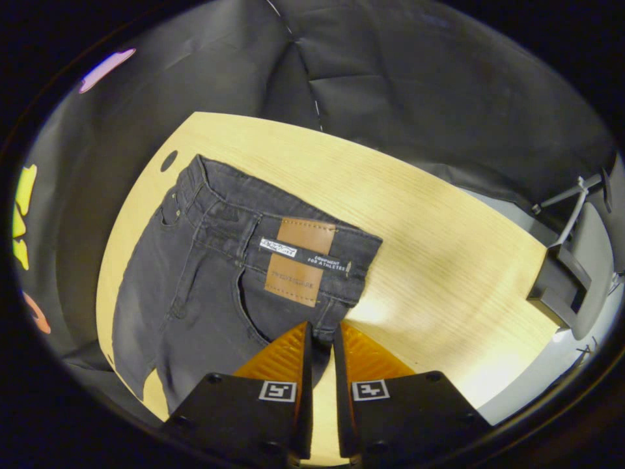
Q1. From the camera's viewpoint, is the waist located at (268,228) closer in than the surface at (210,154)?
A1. yep

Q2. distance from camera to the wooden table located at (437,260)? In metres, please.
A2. 0.122 metres

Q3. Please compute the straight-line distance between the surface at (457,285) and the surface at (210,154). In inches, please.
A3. 13.9 inches

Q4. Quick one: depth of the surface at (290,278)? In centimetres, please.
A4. 15.1 centimetres

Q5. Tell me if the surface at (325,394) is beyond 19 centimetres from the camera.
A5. nope

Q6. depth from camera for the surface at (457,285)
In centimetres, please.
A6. 11.2 centimetres

